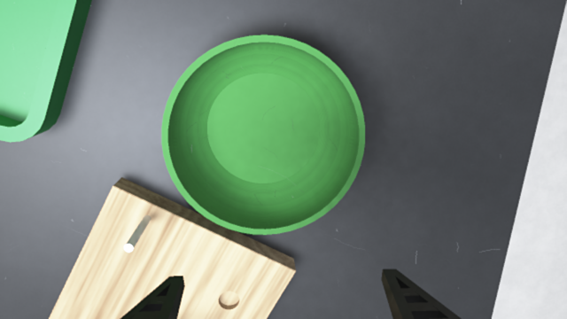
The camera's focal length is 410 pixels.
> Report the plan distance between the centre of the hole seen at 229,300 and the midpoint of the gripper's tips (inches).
3
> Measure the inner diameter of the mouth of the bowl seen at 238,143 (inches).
4
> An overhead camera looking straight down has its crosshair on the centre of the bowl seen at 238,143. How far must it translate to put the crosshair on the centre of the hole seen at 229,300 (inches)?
4
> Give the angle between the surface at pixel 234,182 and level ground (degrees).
38
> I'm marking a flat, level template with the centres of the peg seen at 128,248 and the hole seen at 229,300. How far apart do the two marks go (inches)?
3
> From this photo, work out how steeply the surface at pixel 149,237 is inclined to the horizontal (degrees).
0
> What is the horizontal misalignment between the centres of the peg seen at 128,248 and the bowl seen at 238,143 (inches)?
3
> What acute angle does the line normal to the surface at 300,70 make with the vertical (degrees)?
46
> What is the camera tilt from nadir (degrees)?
16
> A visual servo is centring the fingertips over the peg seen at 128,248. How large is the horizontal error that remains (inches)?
3
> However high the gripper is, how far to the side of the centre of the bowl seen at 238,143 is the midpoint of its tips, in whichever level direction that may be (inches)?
1
